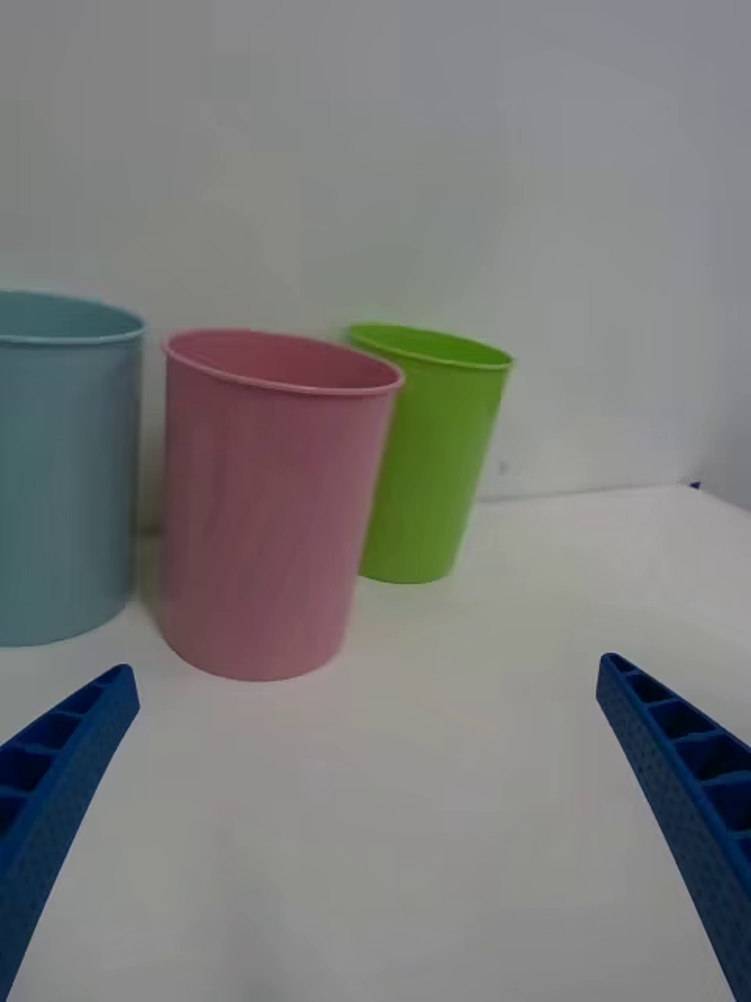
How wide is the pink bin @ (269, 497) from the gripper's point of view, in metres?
0.142 metres

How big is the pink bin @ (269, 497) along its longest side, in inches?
10.6 inches

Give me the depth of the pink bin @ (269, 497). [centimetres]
38.2 centimetres

